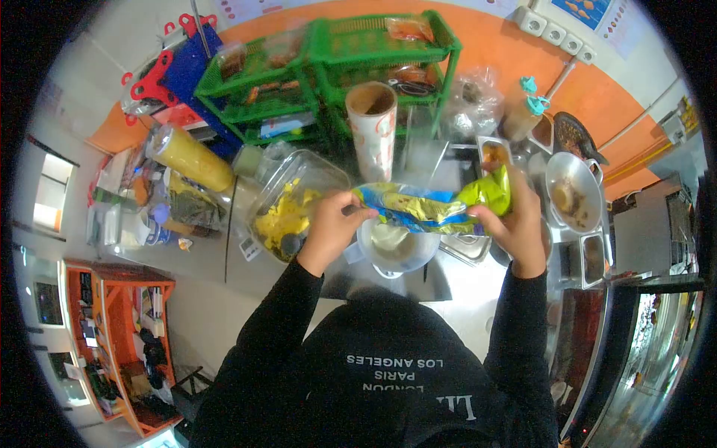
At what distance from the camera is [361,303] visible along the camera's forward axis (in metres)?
0.616

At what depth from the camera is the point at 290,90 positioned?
56.3 centimetres

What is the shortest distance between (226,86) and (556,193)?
1081 mm

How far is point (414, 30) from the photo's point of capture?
0.368 metres

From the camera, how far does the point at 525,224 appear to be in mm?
223

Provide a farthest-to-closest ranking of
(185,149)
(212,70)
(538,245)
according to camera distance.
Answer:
(185,149), (212,70), (538,245)

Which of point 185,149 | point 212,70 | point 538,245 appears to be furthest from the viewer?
point 185,149

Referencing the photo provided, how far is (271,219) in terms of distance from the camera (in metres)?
0.622

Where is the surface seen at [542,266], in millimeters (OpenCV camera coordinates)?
(249, 54, 244)

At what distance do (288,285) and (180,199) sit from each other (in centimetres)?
47.9

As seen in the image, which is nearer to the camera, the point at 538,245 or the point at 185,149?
the point at 538,245

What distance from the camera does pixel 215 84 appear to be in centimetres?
43.1

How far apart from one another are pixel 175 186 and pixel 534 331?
0.914 meters

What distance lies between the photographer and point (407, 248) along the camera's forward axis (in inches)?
21.37

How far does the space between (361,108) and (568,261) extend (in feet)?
2.726

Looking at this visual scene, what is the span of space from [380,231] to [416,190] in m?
0.293

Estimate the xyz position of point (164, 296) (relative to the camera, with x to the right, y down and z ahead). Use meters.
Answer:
(-1.738, 0.601, 1.359)

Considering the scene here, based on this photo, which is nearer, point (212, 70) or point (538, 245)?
point (538, 245)

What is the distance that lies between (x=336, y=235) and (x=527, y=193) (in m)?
0.272

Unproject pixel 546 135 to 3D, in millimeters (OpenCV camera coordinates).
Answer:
(647, -327, 566)

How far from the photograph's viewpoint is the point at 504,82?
55.6 centimetres

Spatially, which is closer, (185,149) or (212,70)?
(212,70)

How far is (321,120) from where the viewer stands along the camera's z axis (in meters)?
0.653
